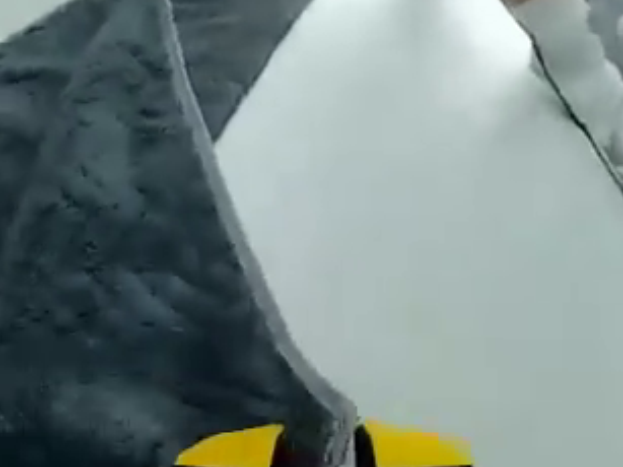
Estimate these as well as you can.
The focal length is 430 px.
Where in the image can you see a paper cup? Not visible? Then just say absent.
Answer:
absent
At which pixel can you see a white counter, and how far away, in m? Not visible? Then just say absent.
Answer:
x=471, y=238, 0.245 meters
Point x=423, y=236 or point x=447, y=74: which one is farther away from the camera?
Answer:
point x=447, y=74
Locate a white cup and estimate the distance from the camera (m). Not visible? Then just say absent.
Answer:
absent
